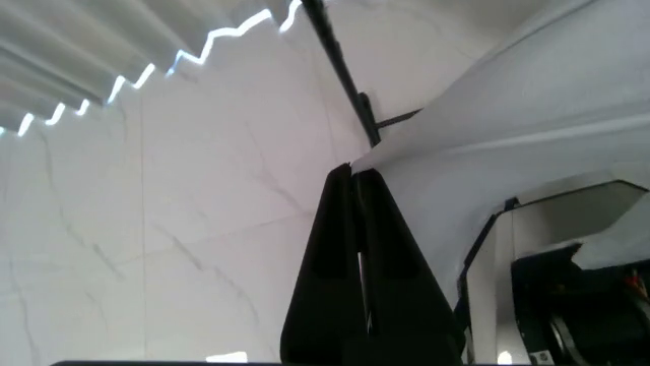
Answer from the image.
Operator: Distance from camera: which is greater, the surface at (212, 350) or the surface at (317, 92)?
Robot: The surface at (317, 92).
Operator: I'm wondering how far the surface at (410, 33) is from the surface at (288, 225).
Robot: Around 816 mm.
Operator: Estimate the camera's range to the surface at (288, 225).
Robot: Around 1132 mm.
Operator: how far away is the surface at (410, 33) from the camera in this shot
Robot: Around 1186 mm.
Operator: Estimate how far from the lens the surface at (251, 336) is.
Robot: Around 1052 mm.
